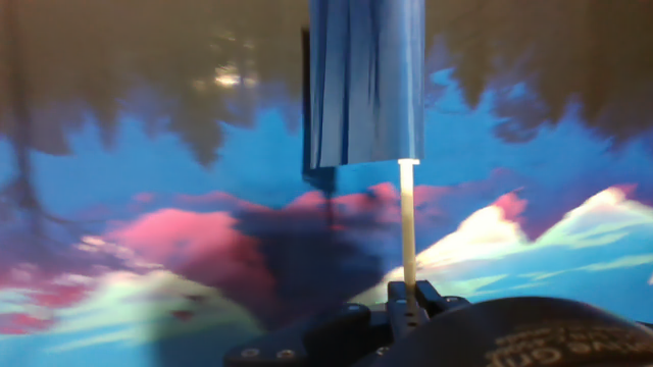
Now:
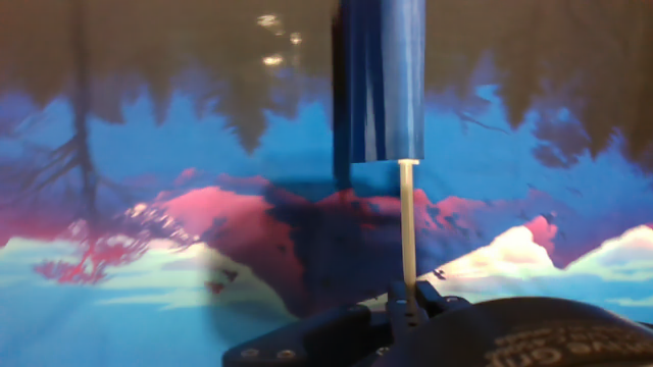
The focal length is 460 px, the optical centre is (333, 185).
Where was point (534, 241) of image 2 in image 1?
[501, 219]
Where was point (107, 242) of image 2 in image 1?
[59, 282]
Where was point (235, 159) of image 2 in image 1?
[190, 176]
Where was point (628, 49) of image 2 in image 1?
[570, 19]
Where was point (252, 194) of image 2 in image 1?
[213, 211]
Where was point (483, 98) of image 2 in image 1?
[438, 83]
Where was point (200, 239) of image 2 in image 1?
[160, 266]
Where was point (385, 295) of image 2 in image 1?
[365, 295]
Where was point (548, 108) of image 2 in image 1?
[503, 85]
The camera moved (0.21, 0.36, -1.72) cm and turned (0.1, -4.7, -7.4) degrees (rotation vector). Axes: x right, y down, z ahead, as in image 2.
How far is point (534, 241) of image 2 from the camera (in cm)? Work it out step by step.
Same point in image 1: (501, 219)
Lens distortion: small
Without the rotation = (501, 219) rotated by (-0.1, 4.7, 7.4) degrees = (539, 246)
Shift in x = 539 - 534 = 5 px, too small to triangulate
Estimated depth ≈ 51.7 cm
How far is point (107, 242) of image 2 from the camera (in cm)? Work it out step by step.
Same point in image 1: (59, 282)
Lens distortion: small
Without the rotation = (59, 282) rotated by (-0.1, 4.7, 7.4) degrees = (98, 246)
Shift in x = 98 - 107 = -9 px, too small to triangulate
Estimated depth ≈ 45.9 cm
